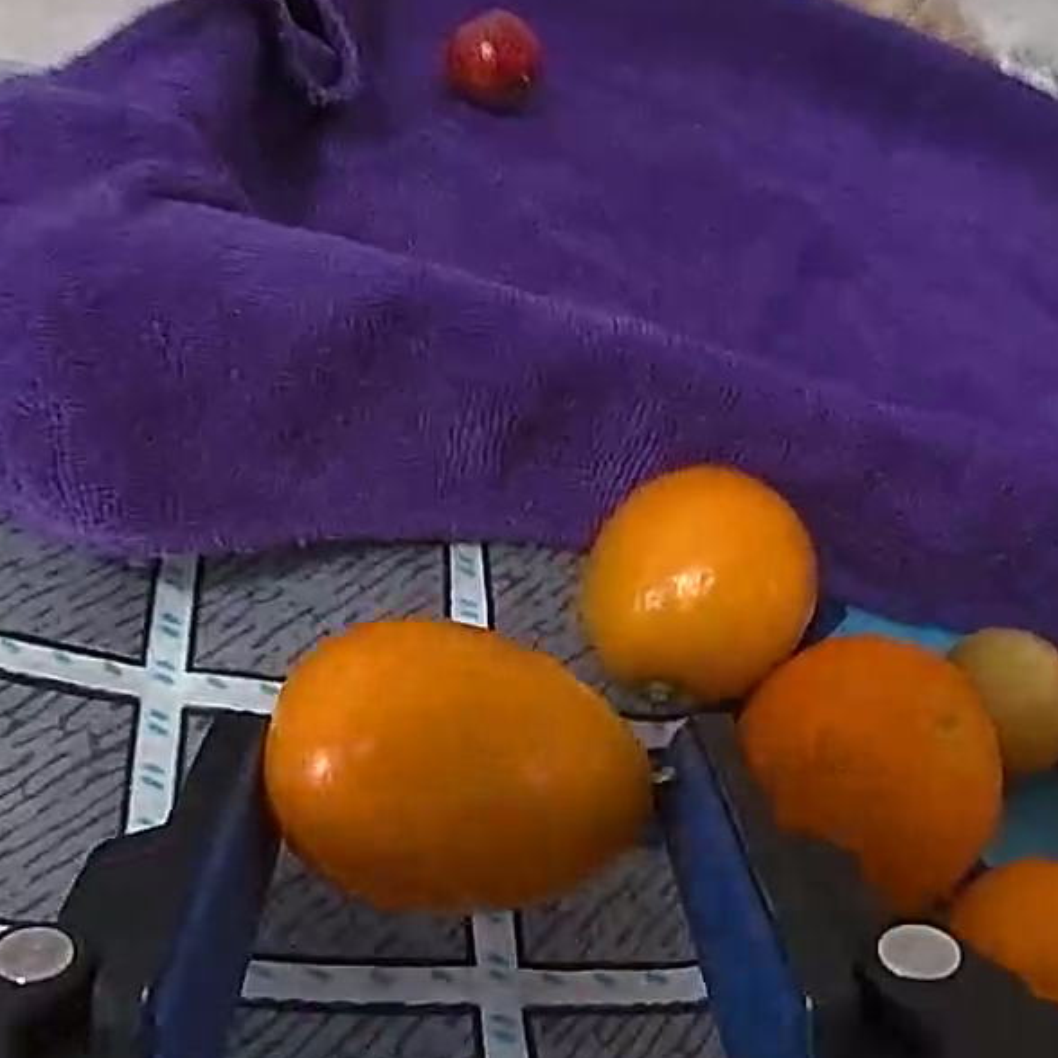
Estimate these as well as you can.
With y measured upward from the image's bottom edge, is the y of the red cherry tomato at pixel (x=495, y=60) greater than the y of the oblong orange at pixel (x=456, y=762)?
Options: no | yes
yes
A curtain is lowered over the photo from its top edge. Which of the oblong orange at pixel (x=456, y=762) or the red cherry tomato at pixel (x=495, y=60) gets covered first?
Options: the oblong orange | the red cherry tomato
the red cherry tomato
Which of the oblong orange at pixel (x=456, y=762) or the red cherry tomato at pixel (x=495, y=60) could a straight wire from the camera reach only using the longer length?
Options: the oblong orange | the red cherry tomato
the red cherry tomato
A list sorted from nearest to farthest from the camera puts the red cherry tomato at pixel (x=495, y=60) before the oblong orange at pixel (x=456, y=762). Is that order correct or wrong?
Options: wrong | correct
wrong
